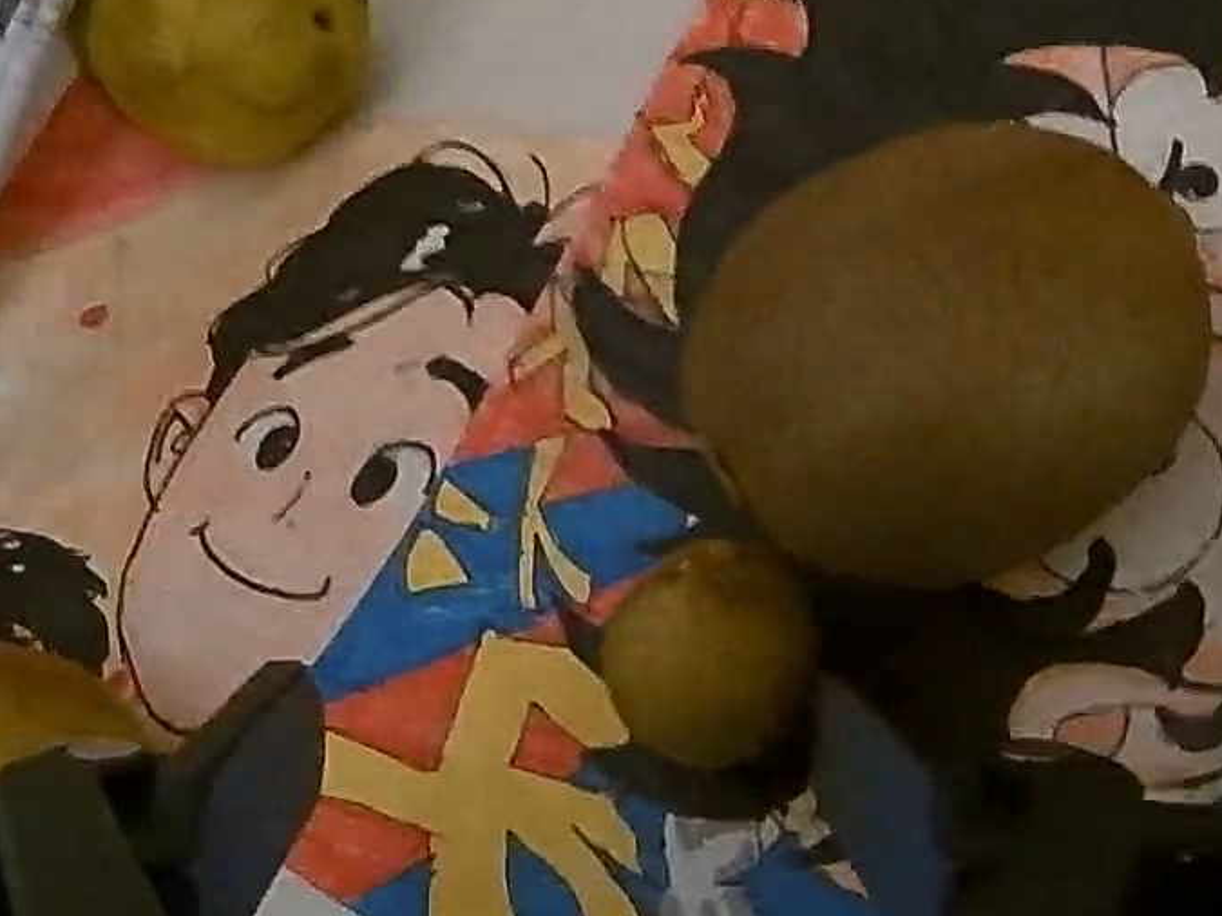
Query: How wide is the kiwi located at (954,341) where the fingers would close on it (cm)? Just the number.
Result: 6.2
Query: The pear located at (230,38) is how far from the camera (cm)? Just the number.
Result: 26.7
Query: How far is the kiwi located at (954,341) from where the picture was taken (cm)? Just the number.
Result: 14.5
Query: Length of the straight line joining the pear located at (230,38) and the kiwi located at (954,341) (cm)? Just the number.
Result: 17.7
